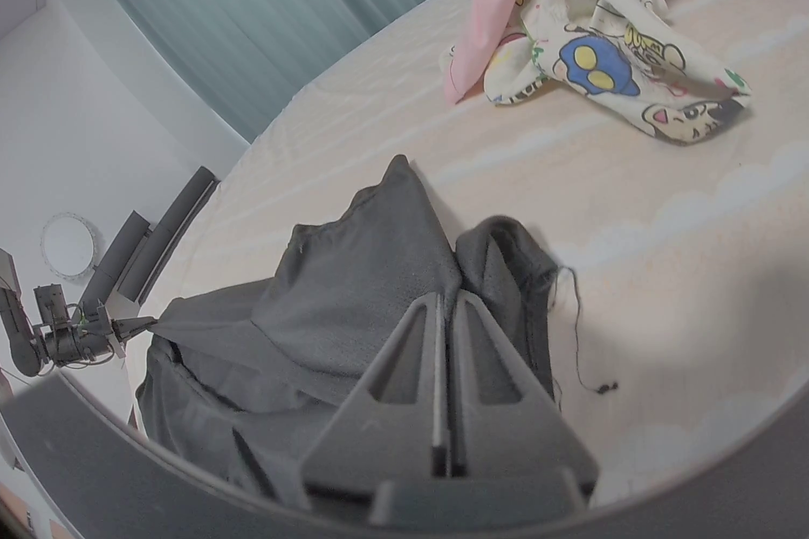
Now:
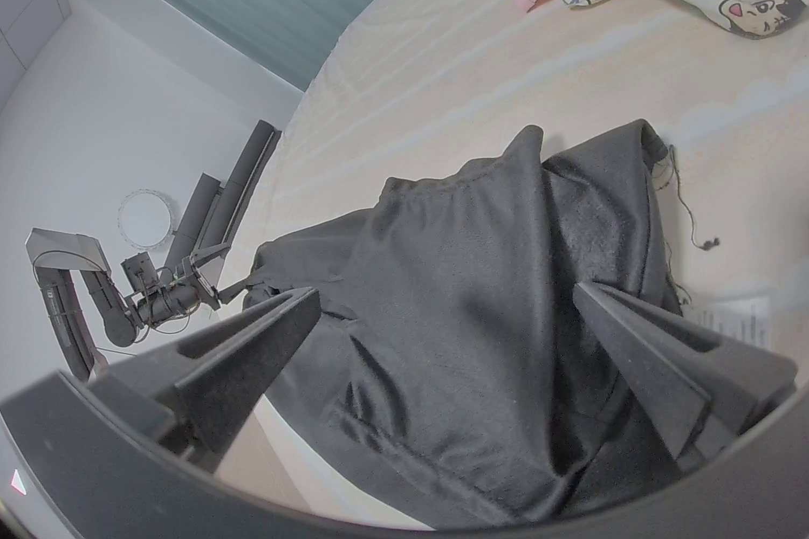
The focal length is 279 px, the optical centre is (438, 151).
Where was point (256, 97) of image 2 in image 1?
[202, 142]
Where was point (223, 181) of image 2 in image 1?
[153, 223]
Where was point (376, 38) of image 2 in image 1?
[322, 106]
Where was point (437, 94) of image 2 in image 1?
[358, 178]
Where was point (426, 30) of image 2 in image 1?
[365, 107]
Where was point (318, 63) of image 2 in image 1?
[270, 118]
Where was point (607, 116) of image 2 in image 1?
hidden
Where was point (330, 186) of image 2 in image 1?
[246, 257]
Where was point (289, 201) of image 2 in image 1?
[207, 264]
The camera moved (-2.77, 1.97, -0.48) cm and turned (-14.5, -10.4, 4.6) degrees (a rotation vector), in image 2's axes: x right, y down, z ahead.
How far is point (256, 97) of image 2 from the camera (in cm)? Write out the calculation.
Match in image 1: (202, 142)
Lens distortion: too large to triangulate
Estimated depth: about 216.2 cm
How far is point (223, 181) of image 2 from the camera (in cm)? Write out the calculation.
Match in image 1: (153, 223)
Lens distortion: too large to triangulate
Estimated depth: about 197.5 cm
